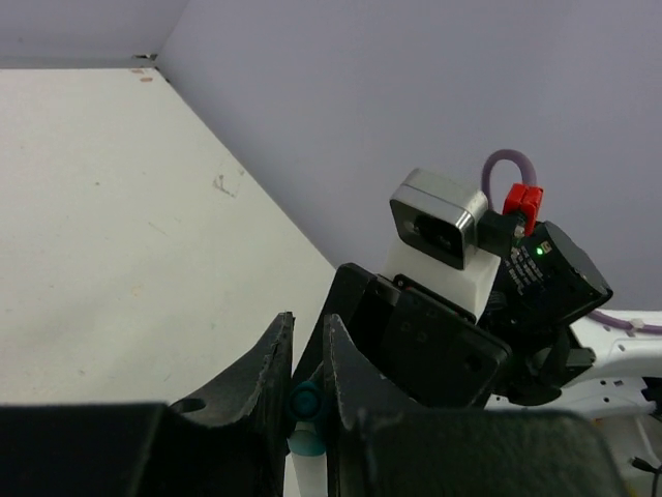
Q: Along the viewing direction, how far away is the surface at x=587, y=305? Roughly is fine.
A: Around 236 mm.
Q: At what distance from the camera does the surface at x=34, y=113 appear? Roughly is fine.
A: I'd estimate 499 mm.
Q: Please report the distance between the lens and the surface at x=296, y=282. Roughly is fine.
A: About 676 mm from the camera.
Q: camera to the surface at x=164, y=240 longer than camera to the surface at x=490, y=327?
A: yes
Q: So how far is the surface at x=164, y=240 from the surface at x=587, y=305? Roughly is fine.
A: Looks like 479 mm.
Q: Along the viewing direction, how far away is the surface at x=335, y=232? Roughly is fine.
A: Roughly 807 mm from the viewpoint.
